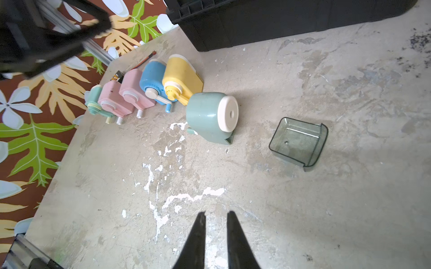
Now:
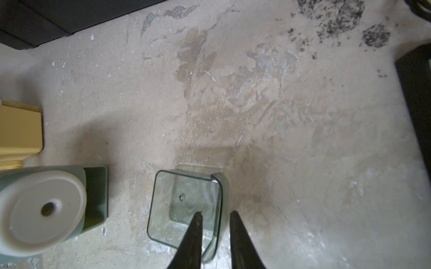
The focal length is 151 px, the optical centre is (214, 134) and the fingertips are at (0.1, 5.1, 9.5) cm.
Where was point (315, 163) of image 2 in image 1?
[403, 142]
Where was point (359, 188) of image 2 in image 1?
out of view
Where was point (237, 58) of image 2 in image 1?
[348, 70]
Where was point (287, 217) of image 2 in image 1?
[369, 171]
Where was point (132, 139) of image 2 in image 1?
[258, 106]
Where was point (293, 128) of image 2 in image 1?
[388, 118]
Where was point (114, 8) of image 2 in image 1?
[264, 35]
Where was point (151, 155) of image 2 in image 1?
[269, 116]
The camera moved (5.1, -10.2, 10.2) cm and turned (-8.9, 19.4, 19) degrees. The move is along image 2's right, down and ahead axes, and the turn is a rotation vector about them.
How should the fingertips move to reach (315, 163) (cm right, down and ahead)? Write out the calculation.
In image 1: (403, 142)
Lens distortion: small
Corrected for the turn = (403, 142) rotated by (8.9, -19.4, -19) degrees = (303, 80)
Parallax in y = 80 - 163 = -83 px
Pixels from centre = 80 - 134 = -54 px
Depth = (focal length * move down - pixels from centre * move ahead) / parallax = (151 * (-10.2) - (-54) * 10.2) / (-83) = (-1540.2 - (-550.8)) / (-83) = -989.4 / (-83) = 11.9 cm
Right of the camera: about 8.0 cm
Down from the camera: about 2.1 cm
Offset = (right, down, depth) - fingertips = (8.0, 2.1, 11.9) - (0.1, 5.1, 9.5) = (7.9, -3.0, 2.4) cm
Would the fingertips close on that exact spot? no
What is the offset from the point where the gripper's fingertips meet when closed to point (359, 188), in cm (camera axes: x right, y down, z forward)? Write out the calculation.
In image 1: out of view, so can't triangulate
Depth: about 11.2 cm
Right of the camera: about 10.8 cm
Down from the camera: about 3.8 cm
Offset = (right, down, depth) - fingertips = (10.8, 3.8, 11.2) - (0.1, 5.1, 9.5) = (10.7, -1.3, 1.7) cm
Would the fingertips close on that exact spot? no
